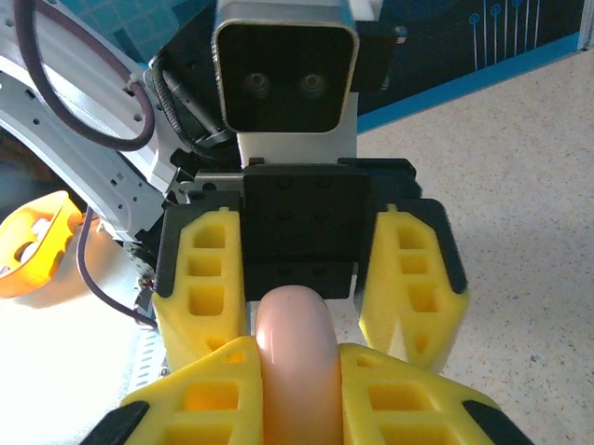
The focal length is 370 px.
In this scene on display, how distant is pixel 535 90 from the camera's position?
0.588 m

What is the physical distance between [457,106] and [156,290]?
65.1cm

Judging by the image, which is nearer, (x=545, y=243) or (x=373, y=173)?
(x=373, y=173)

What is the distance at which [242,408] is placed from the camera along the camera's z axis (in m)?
0.061

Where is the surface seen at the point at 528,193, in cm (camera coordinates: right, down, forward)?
(29.1, -3.6, 45.4)

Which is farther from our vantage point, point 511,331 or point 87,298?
point 87,298

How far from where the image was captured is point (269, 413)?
72 millimetres

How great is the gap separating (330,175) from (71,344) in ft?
1.922

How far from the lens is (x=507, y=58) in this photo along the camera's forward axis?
69.9 cm

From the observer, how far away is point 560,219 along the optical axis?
1.356 ft

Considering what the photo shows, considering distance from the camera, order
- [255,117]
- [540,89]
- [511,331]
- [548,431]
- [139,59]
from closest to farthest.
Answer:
[255,117] < [548,431] < [511,331] < [540,89] < [139,59]

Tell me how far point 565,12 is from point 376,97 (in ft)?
1.182

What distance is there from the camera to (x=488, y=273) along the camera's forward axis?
0.400 meters

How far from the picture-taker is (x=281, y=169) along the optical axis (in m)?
0.153

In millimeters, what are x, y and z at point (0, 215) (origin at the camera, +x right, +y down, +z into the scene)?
(-1029, -23, 1258)

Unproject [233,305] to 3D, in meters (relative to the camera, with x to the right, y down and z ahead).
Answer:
(-0.019, 0.025, 0.108)

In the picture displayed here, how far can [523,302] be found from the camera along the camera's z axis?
0.365m

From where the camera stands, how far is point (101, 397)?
0.470 m

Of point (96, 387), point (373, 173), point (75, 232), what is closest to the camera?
point (373, 173)

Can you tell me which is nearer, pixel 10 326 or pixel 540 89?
pixel 540 89

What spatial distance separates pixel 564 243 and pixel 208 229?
1.371ft

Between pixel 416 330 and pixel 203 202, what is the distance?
8.5 cm

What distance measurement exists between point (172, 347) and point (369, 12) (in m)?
0.126
